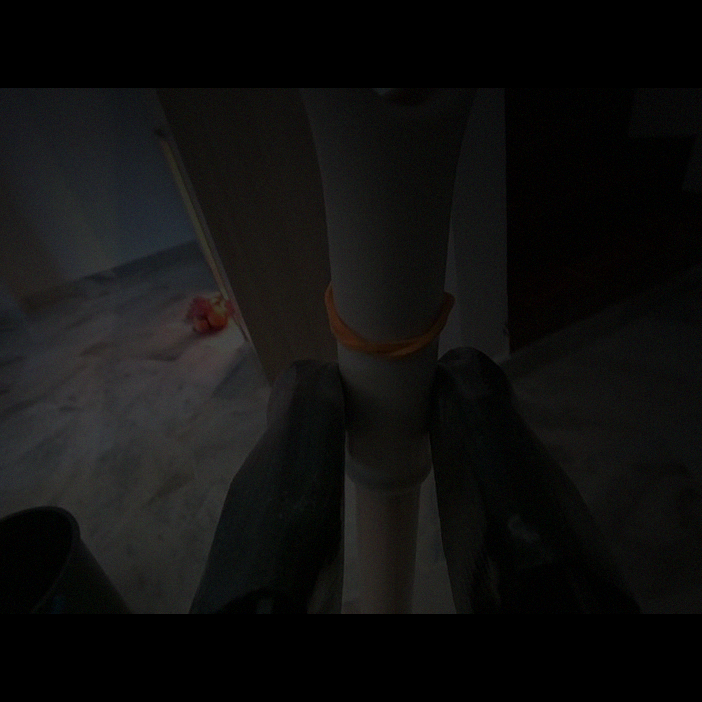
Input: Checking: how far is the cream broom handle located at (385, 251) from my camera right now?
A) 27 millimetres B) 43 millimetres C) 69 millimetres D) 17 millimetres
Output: C) 69 millimetres
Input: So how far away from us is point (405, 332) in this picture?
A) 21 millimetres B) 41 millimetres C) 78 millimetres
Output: C) 78 millimetres
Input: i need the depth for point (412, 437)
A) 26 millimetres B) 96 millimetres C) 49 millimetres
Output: B) 96 millimetres
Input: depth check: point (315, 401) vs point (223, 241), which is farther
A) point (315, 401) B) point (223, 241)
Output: B) point (223, 241)
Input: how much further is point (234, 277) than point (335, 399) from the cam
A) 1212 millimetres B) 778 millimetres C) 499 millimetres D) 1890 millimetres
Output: A) 1212 millimetres
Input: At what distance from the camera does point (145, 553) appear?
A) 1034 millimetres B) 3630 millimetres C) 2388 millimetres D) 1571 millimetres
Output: A) 1034 millimetres
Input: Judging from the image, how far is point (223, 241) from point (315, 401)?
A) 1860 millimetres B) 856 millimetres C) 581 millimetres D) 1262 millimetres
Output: D) 1262 millimetres
